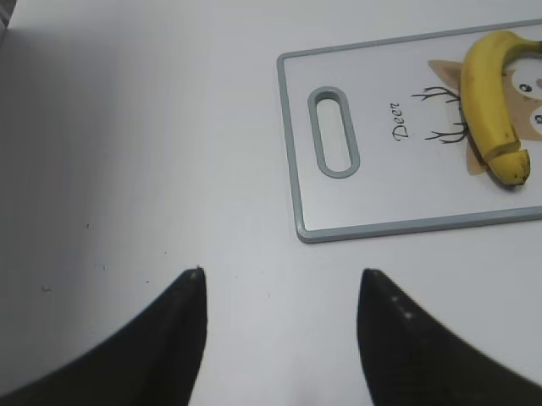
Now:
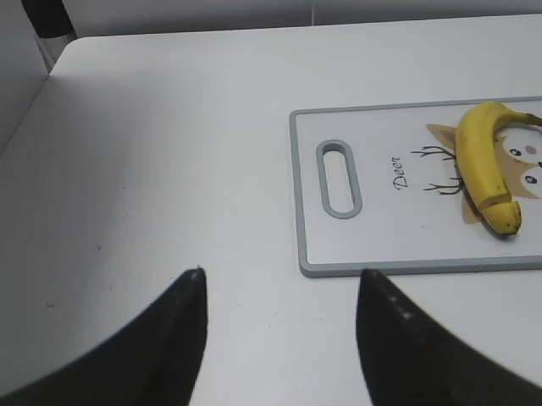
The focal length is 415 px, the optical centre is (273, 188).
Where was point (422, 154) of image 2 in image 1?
[423, 97]
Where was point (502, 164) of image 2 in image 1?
[511, 104]
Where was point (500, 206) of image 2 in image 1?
[508, 156]
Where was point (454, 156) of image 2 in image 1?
[458, 98]
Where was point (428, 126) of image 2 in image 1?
[430, 63]
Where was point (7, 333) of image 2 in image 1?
[5, 322]
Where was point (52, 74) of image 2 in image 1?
[10, 27]
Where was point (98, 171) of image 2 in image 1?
[75, 140]
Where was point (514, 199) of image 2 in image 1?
[523, 145]
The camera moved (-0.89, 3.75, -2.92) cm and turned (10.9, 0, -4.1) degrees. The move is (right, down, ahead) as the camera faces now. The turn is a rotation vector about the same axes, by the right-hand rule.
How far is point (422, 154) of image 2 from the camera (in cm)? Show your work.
Match in image 1: (423, 97)
Lens distortion: small
Corrected for the turn = (423, 97) rotated by (-10.9, 0, 4.1) degrees = (423, 188)
Disparity in y = 188 − 154 = 34 px
Pixels from centre = 188 − 188 = 0 px
Depth = (focal length × move down − pixels from centre × move ahead) / disparity = (415 × 3.75 − 0 × (-2.92)) / 34 = (1556.25 − 0) / 34 = 1556.25 / 34 = 45.8 cm
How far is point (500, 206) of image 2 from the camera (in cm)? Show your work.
Match in image 1: (508, 156)
Lens distortion: small
Corrected for the turn = (508, 156) rotated by (-10.9, 0, 4.1) degrees = (509, 252)
Disparity in y = 252 − 206 = 46 px
Pixels from centre = 252 − 188 = 64 px
Depth = (focal length × move down − pixels from centre × move ahead) / disparity = (415 × 3.75 − 64 × (-2.92)) / 46 = (1556.25 − (-186.88)) / 46 = 1743.13 / 46 = 37.9 cm
